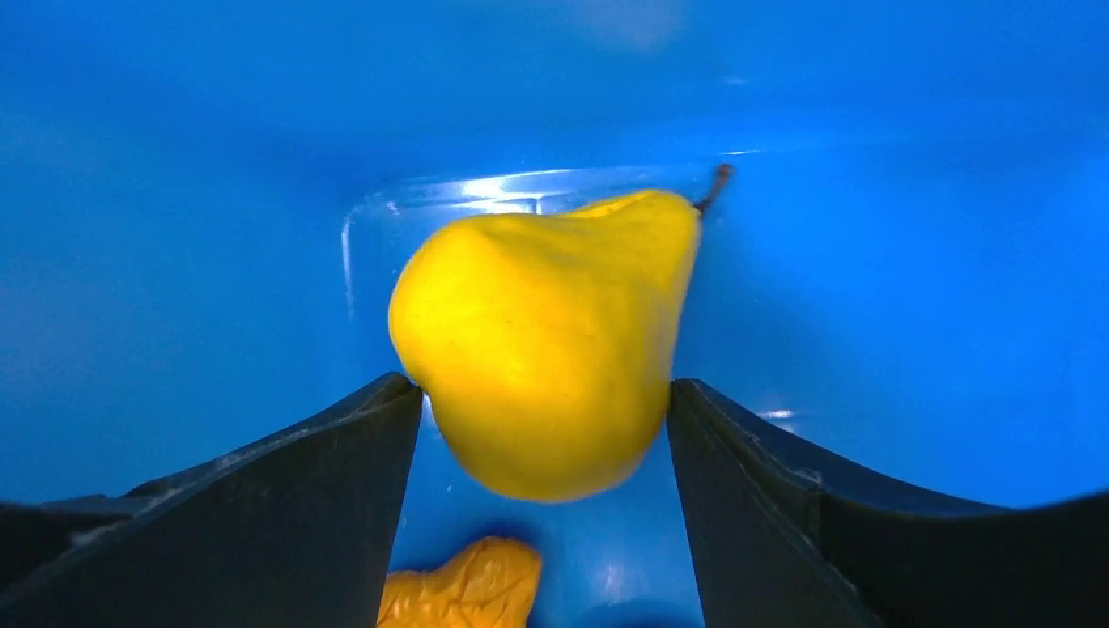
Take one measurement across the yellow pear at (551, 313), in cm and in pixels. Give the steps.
True span ≈ 6.5 cm
Edge pixels: (536, 214), (579, 497)
Apparent span = √((579 − 536)² + (497 − 214)²) = 286 px
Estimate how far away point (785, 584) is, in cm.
7.6
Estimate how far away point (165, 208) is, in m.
0.119
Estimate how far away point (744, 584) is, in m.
0.090
